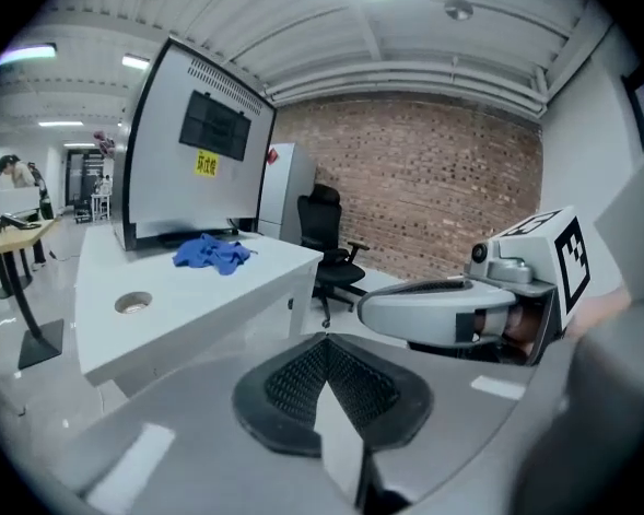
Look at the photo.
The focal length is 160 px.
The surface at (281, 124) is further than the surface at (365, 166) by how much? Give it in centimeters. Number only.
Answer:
40
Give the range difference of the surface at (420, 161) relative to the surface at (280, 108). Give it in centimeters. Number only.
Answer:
-66
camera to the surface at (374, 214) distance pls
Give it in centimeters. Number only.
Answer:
179
